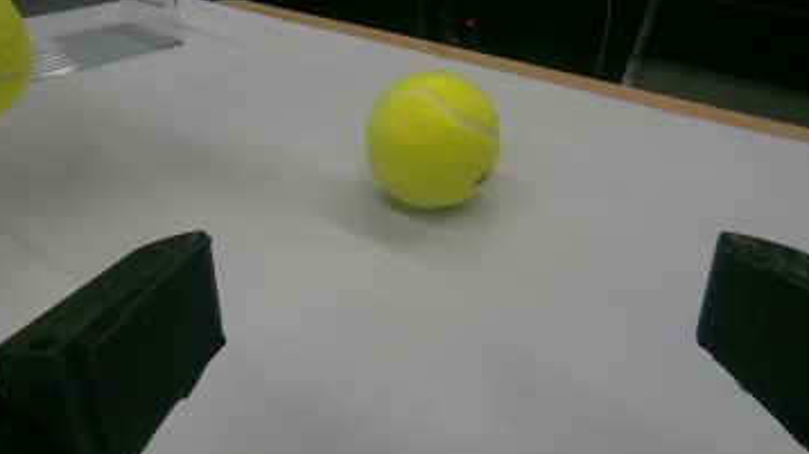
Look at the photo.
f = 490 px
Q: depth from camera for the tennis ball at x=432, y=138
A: 21.4 cm.
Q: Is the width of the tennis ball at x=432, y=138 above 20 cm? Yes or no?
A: No.
